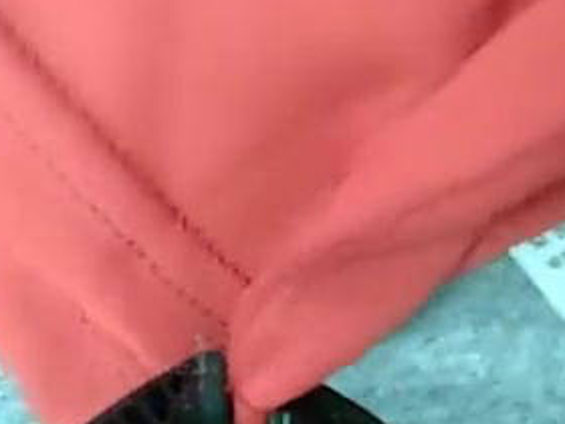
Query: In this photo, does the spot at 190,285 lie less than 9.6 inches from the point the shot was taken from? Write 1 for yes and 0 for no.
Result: 1
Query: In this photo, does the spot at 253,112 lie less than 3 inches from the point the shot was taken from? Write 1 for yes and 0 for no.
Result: 0
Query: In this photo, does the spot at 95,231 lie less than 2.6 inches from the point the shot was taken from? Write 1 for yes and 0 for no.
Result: 0
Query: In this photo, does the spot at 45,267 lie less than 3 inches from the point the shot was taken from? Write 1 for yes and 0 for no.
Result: 0
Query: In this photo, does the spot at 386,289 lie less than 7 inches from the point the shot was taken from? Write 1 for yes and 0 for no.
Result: 1
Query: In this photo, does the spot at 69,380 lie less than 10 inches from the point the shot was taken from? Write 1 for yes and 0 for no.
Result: 1
